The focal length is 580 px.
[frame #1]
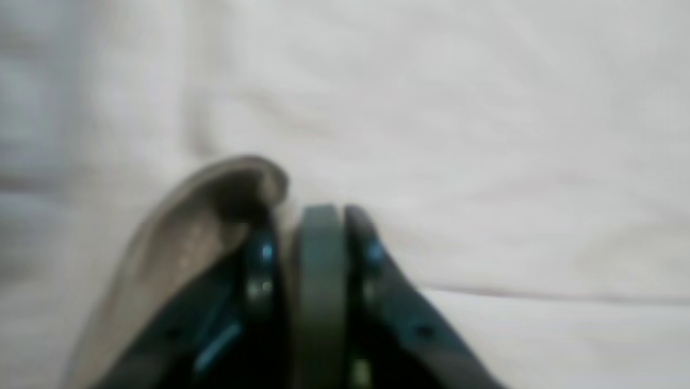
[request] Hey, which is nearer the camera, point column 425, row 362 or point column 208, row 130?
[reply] point column 425, row 362
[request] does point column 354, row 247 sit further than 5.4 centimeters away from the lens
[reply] yes
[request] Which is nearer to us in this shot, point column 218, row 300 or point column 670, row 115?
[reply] point column 218, row 300
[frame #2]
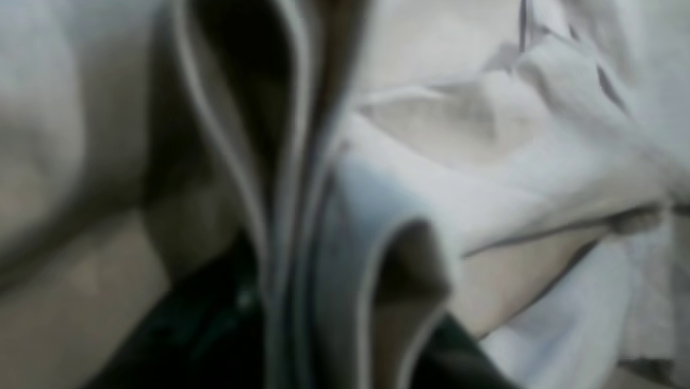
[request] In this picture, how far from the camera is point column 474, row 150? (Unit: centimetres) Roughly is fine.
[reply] about 16 centimeters
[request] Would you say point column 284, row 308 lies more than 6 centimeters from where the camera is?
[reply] yes
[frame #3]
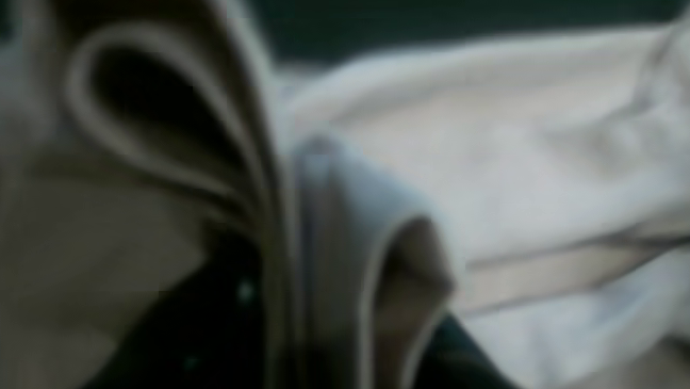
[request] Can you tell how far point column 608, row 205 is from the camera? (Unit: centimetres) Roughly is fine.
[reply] about 24 centimeters
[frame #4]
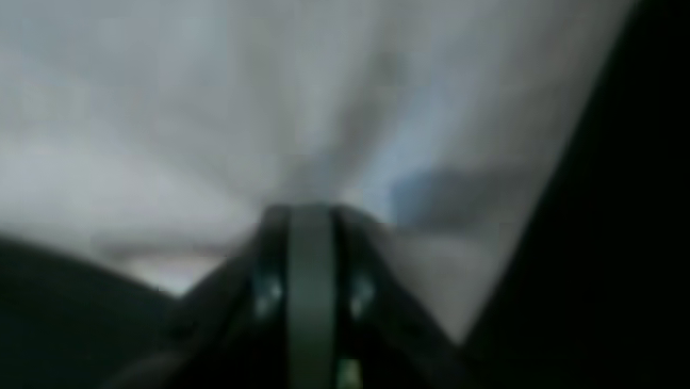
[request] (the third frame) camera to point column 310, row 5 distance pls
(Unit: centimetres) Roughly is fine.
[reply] about 22 centimeters
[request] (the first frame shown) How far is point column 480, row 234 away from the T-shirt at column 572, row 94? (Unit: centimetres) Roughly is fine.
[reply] about 5 centimeters
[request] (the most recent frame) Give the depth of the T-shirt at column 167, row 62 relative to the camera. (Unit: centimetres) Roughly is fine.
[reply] about 12 centimeters
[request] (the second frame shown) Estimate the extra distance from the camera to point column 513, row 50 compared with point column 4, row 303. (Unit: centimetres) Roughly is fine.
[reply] about 5 centimeters
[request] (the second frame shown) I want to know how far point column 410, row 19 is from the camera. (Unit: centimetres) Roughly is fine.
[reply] about 16 centimeters
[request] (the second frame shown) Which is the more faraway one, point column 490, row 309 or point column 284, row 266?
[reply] point column 490, row 309
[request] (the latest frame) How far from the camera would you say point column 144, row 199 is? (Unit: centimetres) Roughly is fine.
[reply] about 13 centimeters
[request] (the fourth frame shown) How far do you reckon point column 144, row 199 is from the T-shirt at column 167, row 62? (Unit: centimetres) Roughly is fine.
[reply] about 3 centimeters
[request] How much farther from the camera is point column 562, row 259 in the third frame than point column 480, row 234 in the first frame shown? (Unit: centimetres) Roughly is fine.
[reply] 8 centimeters
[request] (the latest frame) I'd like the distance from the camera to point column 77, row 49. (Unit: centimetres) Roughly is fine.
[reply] about 12 centimeters
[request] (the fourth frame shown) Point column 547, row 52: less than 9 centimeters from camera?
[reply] no
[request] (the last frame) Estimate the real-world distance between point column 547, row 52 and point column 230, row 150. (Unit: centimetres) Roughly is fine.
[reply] about 7 centimeters
